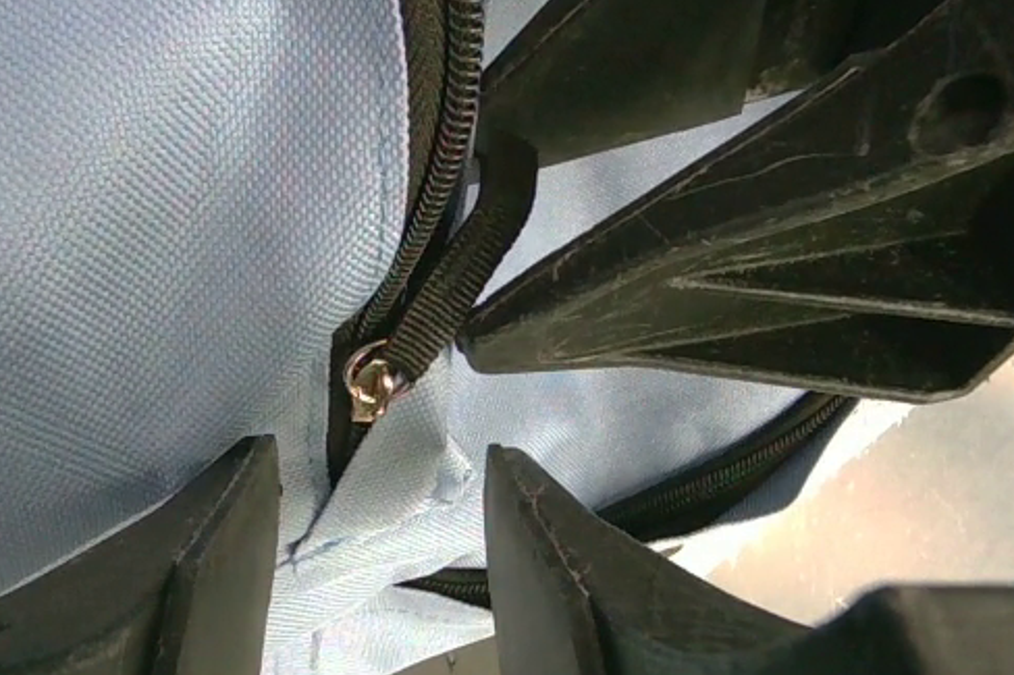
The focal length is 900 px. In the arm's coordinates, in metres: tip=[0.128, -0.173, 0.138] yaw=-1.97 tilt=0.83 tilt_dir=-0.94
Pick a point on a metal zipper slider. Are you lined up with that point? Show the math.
Metal zipper slider: pixel (368, 387)
Going straight down, the gripper lands at: (358, 445)
Offset right in the picture ≈ -0.002 m
Offset up in the picture ≈ 0.012 m
Picture right, in the arm's axes = (cos(yaw), sin(yaw)) = (cos(-1.97), sin(-1.97)) = (-0.389, -0.921)
Picture up, in the arm's axes = (-sin(yaw), cos(yaw)) = (0.921, -0.389)
Move = offset right × picture right + offset up × picture up = -0.002 × (-0.389, -0.921) + 0.012 × (0.921, -0.389) = (0.012, -0.003) m
Goal = tip + move = (0.128, -0.173) + (0.012, -0.003) = (0.140, -0.176) m
Distance to move = √(0.012² + (-0.003)²) = 0.012 m
Lined up (within 0.02 m)? 0.012 < 0.02, so yes
